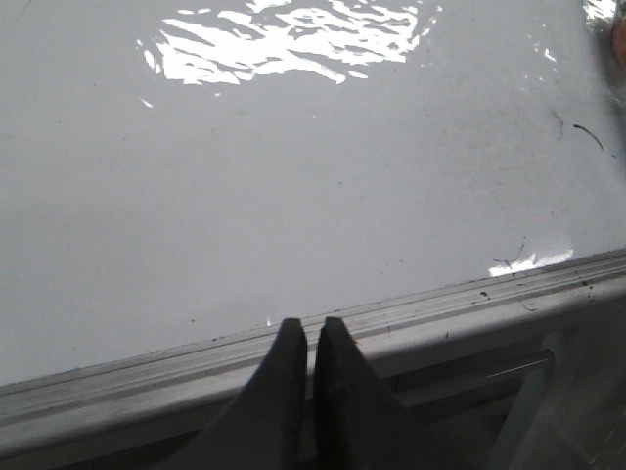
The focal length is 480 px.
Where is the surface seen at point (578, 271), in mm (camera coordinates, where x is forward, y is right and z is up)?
(207, 113, -24)

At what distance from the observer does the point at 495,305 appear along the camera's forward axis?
193mm

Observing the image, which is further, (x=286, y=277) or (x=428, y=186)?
(x=428, y=186)

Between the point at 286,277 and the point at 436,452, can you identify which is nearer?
the point at 436,452

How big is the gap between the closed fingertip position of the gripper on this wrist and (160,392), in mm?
69

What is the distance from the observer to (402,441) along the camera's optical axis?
0.068 meters

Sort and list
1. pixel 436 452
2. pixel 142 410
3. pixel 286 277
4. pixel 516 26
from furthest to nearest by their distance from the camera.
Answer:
pixel 516 26, pixel 286 277, pixel 142 410, pixel 436 452

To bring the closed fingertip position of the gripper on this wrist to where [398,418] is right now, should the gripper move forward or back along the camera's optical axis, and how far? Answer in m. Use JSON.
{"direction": "back", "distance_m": 0.042}

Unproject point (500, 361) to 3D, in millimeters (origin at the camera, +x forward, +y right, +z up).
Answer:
(190, 73, -57)

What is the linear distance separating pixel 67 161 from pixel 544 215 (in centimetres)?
18.7

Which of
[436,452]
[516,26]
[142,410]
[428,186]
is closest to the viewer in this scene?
[436,452]

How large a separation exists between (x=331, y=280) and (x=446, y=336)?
0.049 metres

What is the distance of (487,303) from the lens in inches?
7.59

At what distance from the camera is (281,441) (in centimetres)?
6.7

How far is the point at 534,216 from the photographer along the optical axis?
0.678ft

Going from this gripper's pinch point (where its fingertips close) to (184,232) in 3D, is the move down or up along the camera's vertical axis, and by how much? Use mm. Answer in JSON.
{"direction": "up", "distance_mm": 27}

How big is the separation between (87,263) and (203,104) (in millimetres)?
68

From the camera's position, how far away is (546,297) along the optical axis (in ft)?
0.651

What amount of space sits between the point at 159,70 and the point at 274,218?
0.067 metres

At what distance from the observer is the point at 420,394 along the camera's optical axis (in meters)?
0.182

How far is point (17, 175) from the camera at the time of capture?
158mm

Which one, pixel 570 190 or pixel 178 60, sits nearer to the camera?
pixel 178 60

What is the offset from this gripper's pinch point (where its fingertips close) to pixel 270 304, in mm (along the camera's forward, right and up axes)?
(56, -15, 1)

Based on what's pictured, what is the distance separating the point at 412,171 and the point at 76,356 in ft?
0.449

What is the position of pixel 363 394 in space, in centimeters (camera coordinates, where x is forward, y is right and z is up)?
(8.1, 0.8, -3.0)

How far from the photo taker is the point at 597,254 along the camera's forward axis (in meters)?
0.213

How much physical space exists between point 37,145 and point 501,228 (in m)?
0.176
